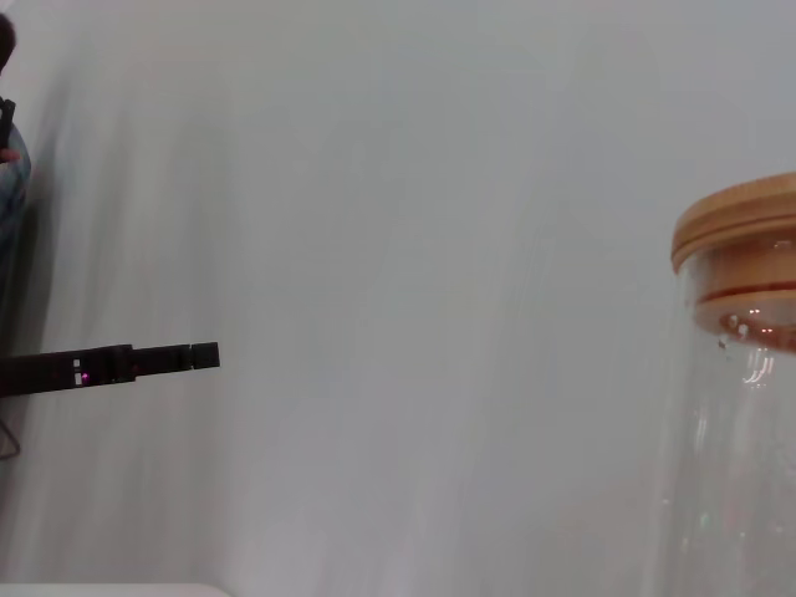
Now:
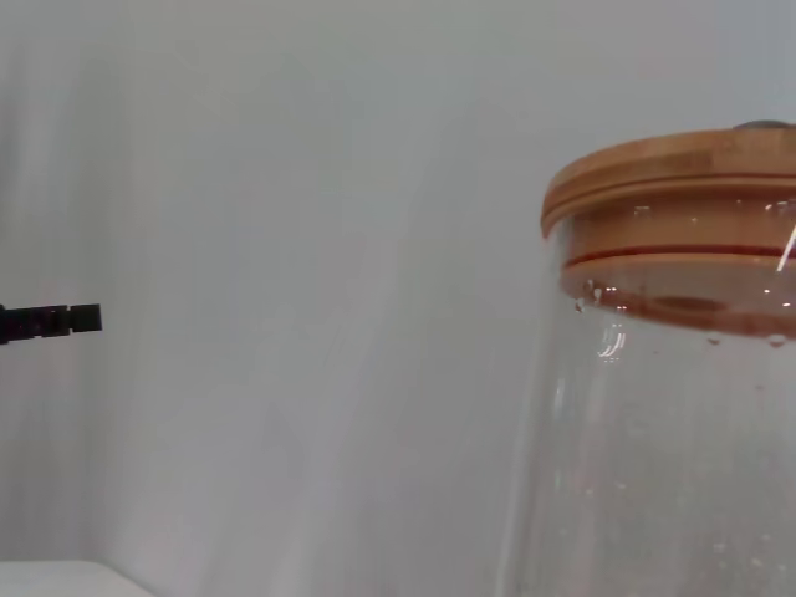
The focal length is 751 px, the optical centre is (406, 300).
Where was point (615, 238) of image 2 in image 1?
[758, 272]
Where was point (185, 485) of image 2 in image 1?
[310, 516]
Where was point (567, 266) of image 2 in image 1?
[703, 301]
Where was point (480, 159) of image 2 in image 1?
[597, 192]
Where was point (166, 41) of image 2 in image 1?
[282, 91]
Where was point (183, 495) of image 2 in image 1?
[308, 526]
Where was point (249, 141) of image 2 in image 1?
[364, 182]
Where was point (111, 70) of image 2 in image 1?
[232, 120]
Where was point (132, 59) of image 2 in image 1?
[251, 108]
